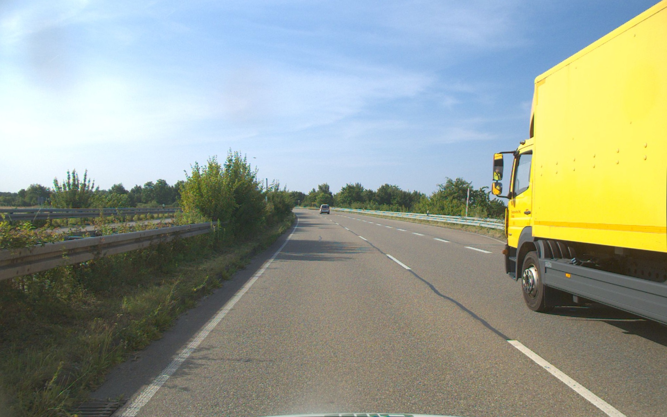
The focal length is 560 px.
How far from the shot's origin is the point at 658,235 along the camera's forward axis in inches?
206

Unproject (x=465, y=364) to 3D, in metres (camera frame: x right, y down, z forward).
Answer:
(1.24, 1.49, 5.49)

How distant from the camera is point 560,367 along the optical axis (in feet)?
17.5

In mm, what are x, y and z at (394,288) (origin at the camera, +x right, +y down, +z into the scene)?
(1051, 1499, 10586)

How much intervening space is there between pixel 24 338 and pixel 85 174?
40.8m

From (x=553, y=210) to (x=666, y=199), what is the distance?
2.90 metres

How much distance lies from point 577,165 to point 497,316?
2.31 metres

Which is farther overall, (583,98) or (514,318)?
(514,318)

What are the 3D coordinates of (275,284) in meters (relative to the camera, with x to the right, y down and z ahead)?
(-1.24, 1.48, 10.97)

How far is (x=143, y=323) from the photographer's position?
6210mm

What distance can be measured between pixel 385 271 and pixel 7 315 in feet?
28.2

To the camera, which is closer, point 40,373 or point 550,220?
point 40,373

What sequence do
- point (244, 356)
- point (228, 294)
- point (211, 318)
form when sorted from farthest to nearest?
point (228, 294) > point (211, 318) > point (244, 356)

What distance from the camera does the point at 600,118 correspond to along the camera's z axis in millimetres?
6372

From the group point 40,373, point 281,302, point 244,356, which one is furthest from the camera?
point 281,302

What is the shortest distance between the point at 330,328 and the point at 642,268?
3.66m

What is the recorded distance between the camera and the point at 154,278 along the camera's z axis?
9717mm

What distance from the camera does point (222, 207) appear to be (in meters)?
17.6

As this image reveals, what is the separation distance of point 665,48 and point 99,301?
24.0 feet

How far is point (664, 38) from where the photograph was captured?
521 cm

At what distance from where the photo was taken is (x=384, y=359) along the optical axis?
18.6 ft

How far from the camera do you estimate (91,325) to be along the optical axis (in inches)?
246

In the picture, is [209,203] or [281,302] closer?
[281,302]
